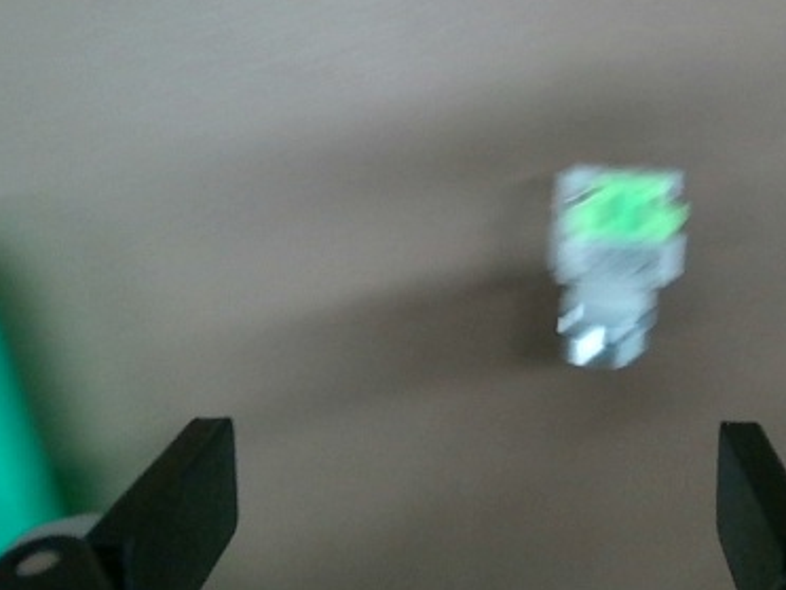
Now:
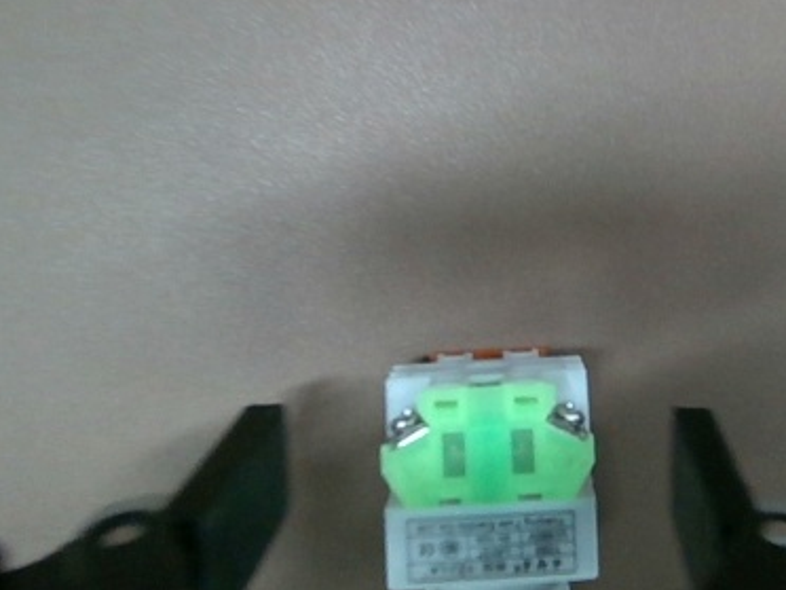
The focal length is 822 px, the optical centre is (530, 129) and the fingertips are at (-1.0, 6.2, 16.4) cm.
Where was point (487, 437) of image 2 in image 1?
[621, 206]
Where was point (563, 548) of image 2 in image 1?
[655, 267]
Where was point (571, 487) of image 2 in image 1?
[662, 236]
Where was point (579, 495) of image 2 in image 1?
[666, 242]
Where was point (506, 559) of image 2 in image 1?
[626, 269]
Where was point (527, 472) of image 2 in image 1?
[640, 226]
